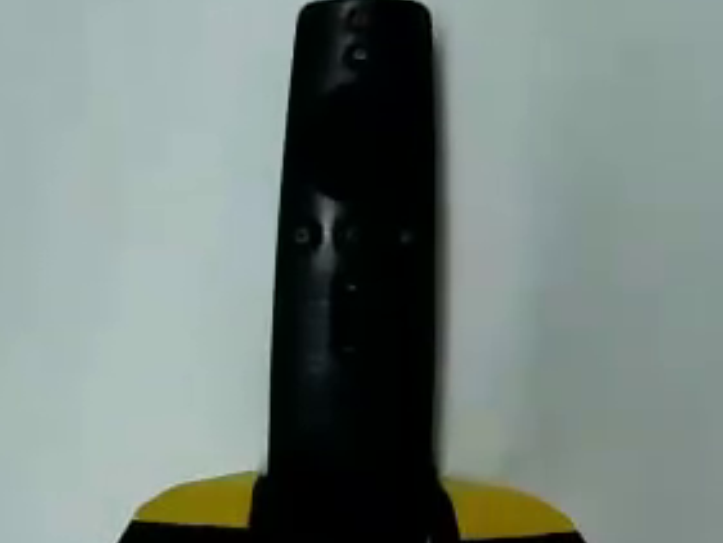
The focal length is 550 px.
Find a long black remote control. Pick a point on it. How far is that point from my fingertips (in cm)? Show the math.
Where the fingertips would meet: at (352, 416), depth ≈ 12.4 cm
Long black remote control: at (348, 485), depth ≈ 10.2 cm
Forward = object depth − fingertip depth = 10.2 − 12.4 = -2.2 cm
Right of the fingertips ≈ 0.0 cm
Down from the fingertips ≈ 0.7 cm
Total distance = √(forward² + right² + down²) = √((-2.2)² + 0.0² + 0.7²) = 2.3 cm
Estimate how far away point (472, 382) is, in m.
0.127
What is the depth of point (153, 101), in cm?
15.2
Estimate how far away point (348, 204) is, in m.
0.116
